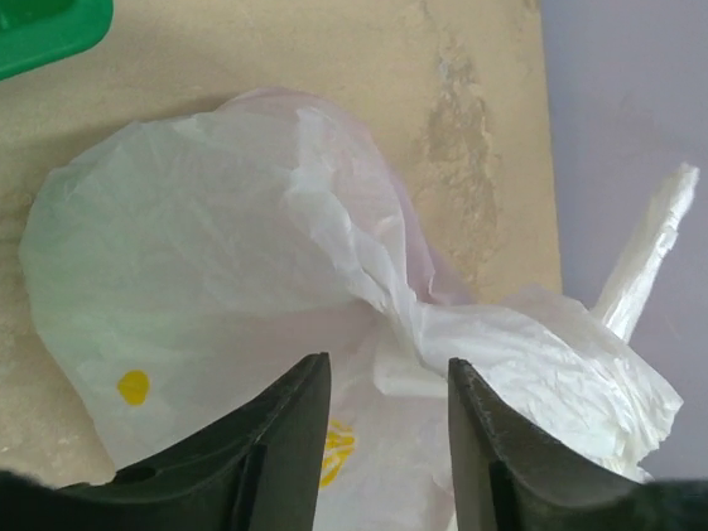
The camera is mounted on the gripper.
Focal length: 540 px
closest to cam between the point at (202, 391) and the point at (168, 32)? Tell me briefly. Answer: The point at (202, 391).
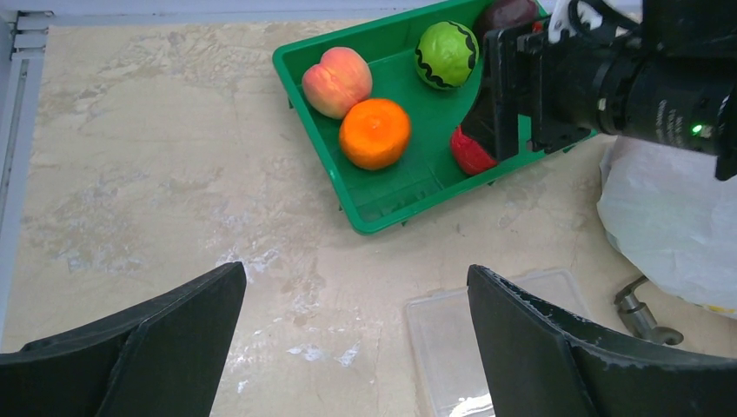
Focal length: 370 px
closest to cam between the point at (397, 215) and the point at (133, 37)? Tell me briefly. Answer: The point at (397, 215).
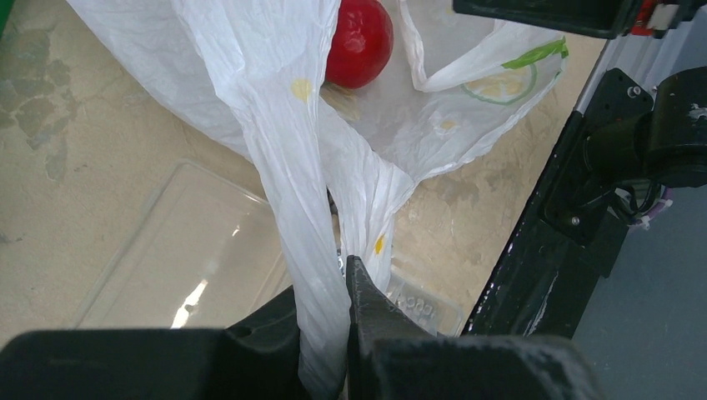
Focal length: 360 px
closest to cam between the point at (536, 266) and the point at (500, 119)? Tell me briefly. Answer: The point at (500, 119).
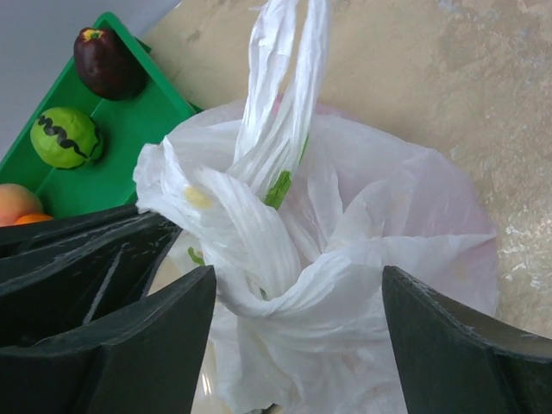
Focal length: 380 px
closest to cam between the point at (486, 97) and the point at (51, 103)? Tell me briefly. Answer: The point at (486, 97).
